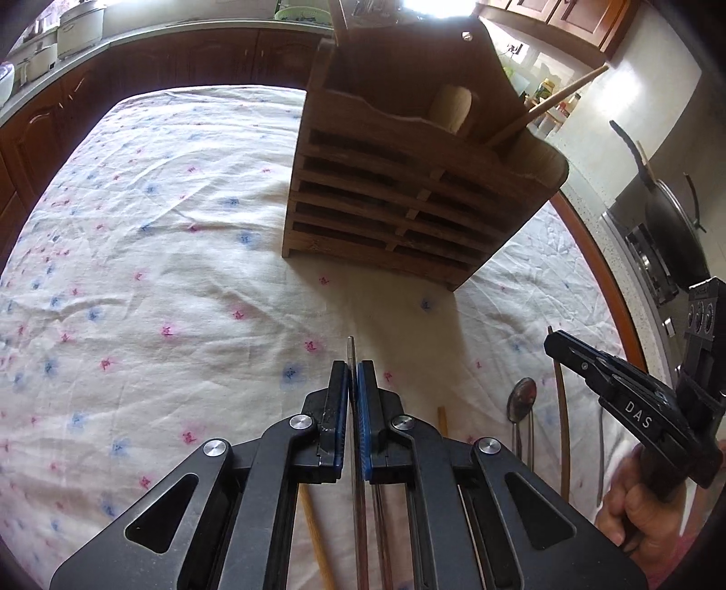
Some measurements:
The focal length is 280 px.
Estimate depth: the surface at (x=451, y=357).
That's 188 mm.
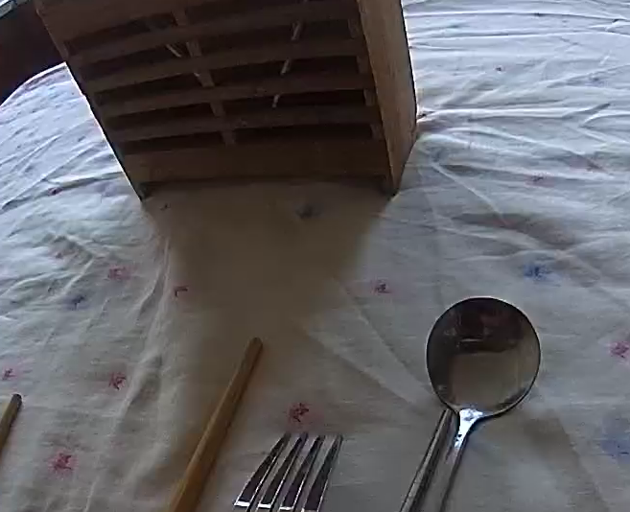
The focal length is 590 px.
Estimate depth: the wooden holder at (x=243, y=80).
That's 249 mm.
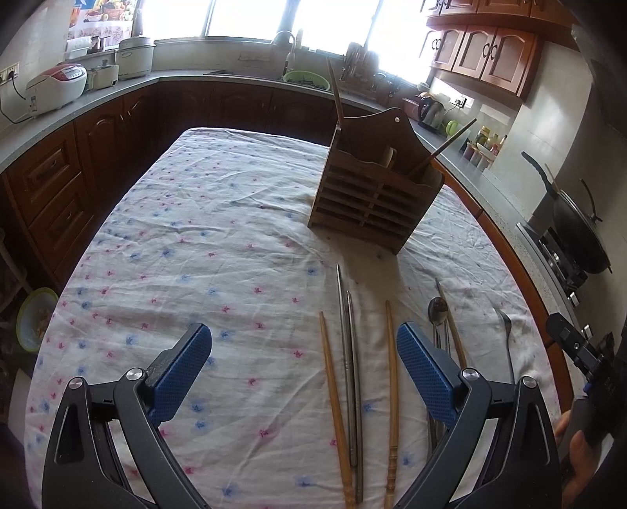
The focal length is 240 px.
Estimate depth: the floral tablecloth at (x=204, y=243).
That's 270 mm.
